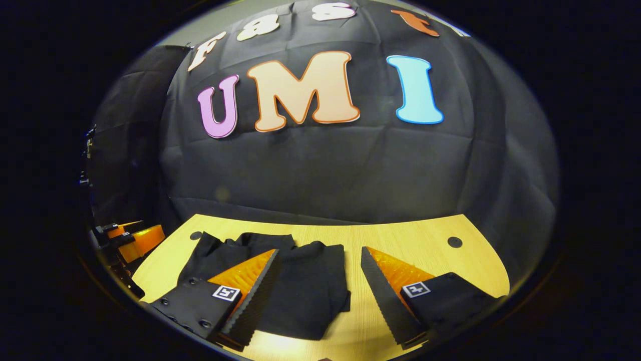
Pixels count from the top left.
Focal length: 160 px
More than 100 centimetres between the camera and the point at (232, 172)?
No

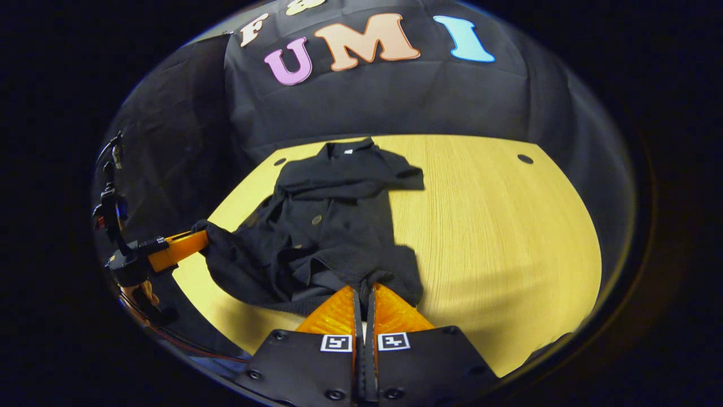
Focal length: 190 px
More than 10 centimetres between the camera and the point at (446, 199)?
Yes

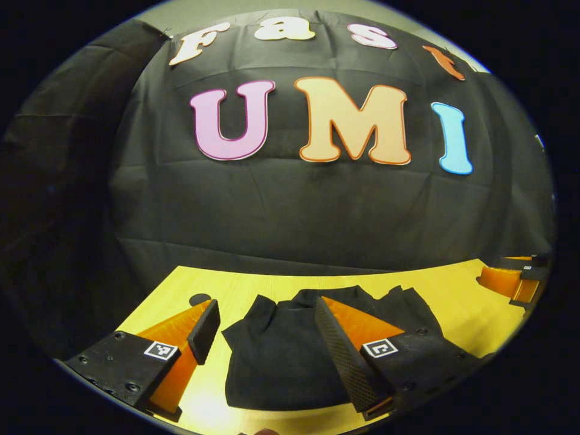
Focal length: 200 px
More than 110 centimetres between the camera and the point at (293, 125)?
No

